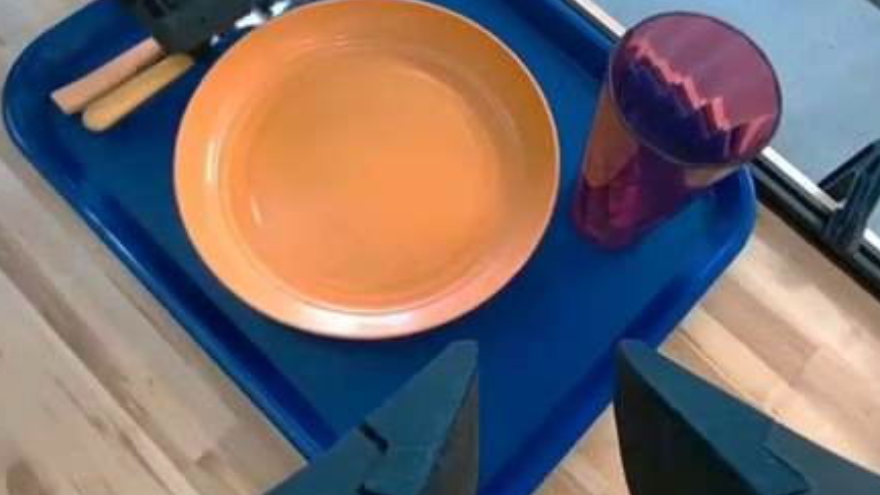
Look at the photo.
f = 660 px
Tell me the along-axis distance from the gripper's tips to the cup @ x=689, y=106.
23.5 cm more.

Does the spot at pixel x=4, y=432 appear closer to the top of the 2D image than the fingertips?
No.

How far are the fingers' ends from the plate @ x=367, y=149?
38.2 cm from the fingertips.

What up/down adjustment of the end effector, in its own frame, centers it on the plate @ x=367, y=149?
Move the gripper 3.9 cm down.

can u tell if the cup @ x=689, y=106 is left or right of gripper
Right!

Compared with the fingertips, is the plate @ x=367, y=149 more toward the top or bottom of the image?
The plate @ x=367, y=149 is closer to the top edge than the fingertips.

